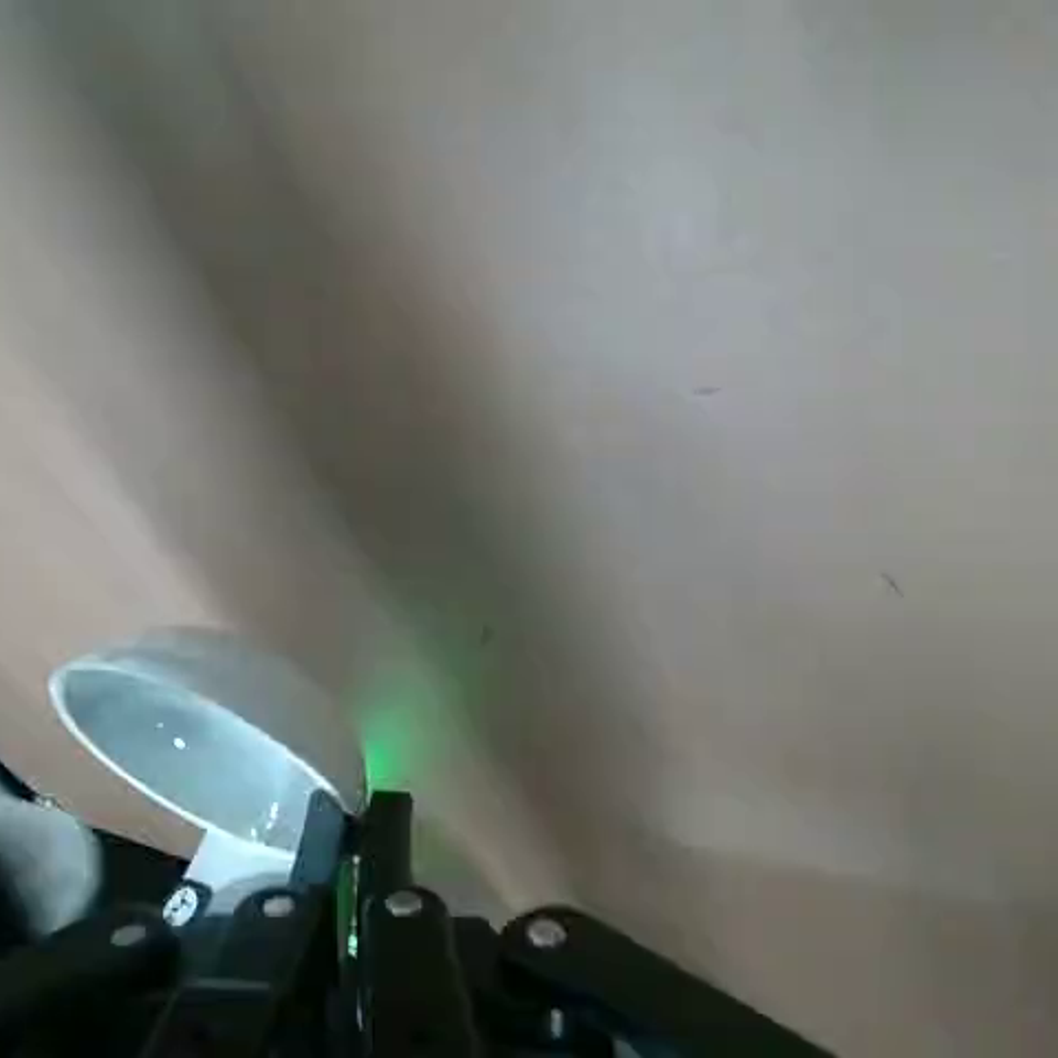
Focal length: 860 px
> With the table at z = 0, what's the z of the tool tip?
The tips are 20.3 cm up.
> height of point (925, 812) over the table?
Its height is 0.0 cm.
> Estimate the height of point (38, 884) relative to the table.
It's 22.5 cm up.
